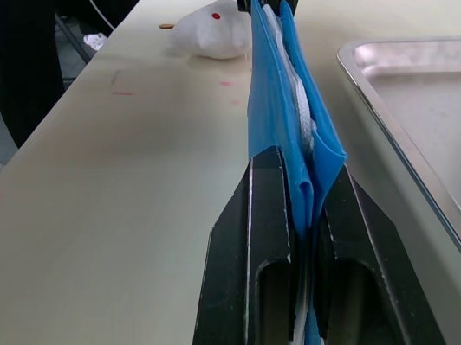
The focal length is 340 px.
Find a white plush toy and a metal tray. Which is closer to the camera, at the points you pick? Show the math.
White plush toy: pixel (215, 31), depth ≈ 29.4 cm
Metal tray: pixel (450, 100), depth ≈ 26.5 cm
Depths: 26.5 < 29.4
Closer: metal tray
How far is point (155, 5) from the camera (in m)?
0.435
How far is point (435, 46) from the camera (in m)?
0.298
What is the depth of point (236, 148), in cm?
20.9
